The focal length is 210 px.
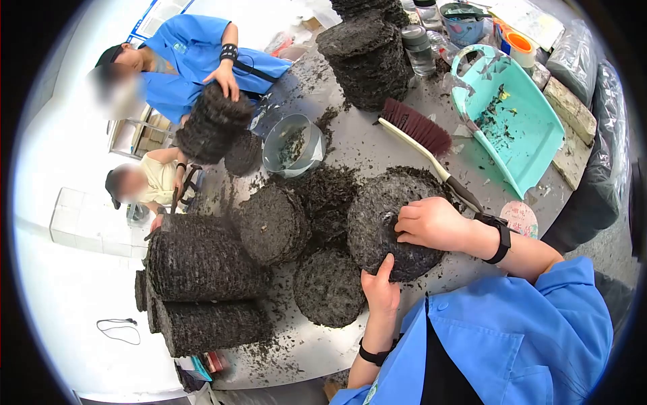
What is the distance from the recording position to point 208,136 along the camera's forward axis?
1.933 feet

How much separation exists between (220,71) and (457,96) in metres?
0.739

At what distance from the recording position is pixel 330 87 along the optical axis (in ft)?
2.259

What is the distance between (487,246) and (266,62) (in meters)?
1.083

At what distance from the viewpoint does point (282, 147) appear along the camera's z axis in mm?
734

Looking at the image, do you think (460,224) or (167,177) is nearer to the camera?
(460,224)

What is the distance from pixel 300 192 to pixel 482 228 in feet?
1.637

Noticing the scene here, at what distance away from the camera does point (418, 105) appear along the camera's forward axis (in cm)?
50.4

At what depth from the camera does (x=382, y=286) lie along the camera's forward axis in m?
0.319

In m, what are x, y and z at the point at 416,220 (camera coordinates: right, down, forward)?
(0.126, 0.017, 0.287)

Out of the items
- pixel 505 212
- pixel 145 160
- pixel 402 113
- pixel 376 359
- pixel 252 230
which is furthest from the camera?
pixel 145 160

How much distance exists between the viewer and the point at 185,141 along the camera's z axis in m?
0.570

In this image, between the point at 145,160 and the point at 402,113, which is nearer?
the point at 402,113

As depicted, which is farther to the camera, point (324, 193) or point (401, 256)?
point (324, 193)

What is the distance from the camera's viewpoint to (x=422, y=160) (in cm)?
47.2

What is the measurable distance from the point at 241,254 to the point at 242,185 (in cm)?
36.4

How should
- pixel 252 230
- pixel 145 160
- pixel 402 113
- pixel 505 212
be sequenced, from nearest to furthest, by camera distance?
pixel 505 212, pixel 402 113, pixel 252 230, pixel 145 160

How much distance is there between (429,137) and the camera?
42.7 cm

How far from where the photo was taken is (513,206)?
33.5 centimetres

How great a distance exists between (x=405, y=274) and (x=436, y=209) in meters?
0.139

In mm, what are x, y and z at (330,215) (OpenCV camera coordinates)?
(-1, 15, 564)

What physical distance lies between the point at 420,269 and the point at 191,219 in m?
0.749

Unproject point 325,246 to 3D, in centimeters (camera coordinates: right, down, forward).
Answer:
(-1.5, 10.0, 56.1)
